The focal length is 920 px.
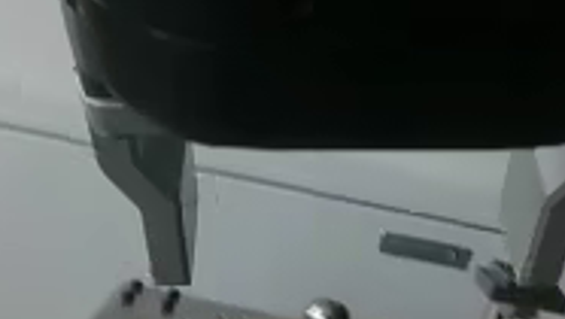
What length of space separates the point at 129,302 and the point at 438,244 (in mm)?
577

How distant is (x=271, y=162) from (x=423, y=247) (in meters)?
0.23

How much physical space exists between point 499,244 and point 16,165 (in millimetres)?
618

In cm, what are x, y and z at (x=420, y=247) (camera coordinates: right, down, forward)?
(17.6, 11.2, 116.5)

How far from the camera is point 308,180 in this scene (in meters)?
1.19

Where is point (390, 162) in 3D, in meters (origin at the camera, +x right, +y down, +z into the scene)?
(0.160, 0.005, 1.371)

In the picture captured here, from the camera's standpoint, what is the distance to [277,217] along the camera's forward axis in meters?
1.17

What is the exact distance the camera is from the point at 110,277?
1193 mm

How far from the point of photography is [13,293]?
3.950 ft

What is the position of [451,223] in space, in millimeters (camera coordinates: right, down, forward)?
(212, 80, 1156)

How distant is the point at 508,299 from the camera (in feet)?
1.64

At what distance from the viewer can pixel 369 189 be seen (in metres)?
1.20

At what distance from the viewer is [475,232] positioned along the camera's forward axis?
3.793 feet

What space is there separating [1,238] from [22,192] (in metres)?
0.07

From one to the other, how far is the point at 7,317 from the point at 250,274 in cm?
32.8

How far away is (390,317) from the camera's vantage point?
118.6 centimetres

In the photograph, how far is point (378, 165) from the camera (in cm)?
133.9
